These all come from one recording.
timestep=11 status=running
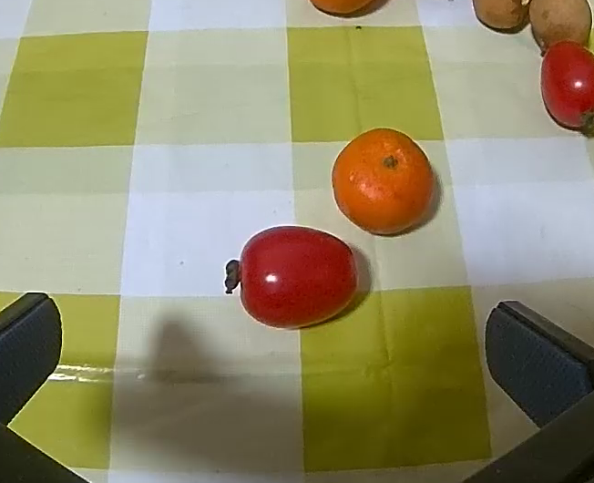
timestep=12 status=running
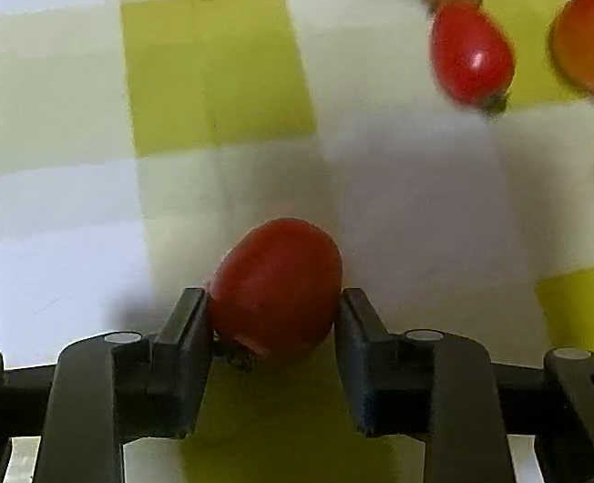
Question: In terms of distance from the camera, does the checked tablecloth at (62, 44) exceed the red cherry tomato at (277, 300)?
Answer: yep

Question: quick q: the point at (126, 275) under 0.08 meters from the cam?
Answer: nope

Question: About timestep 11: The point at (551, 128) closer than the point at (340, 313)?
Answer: nope

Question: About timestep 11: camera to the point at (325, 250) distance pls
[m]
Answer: 0.194 meters from the camera.

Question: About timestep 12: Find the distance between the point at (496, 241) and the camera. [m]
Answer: It's 0.201 meters away.

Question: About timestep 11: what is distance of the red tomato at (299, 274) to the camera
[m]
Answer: Its depth is about 0.190 meters.

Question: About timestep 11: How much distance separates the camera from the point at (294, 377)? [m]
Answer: Somewhere near 0.199 meters.

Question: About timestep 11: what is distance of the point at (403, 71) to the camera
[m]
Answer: Roughly 0.251 meters from the viewpoint.

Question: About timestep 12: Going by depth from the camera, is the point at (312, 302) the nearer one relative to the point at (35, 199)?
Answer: yep

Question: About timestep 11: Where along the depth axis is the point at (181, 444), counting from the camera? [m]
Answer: The depth is 0.189 meters.

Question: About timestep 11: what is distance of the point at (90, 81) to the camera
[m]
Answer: 0.245 meters or so.

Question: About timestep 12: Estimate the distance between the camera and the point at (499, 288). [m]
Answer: 0.197 meters or so.

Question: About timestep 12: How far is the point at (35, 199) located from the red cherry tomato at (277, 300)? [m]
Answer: Roughly 0.082 meters.

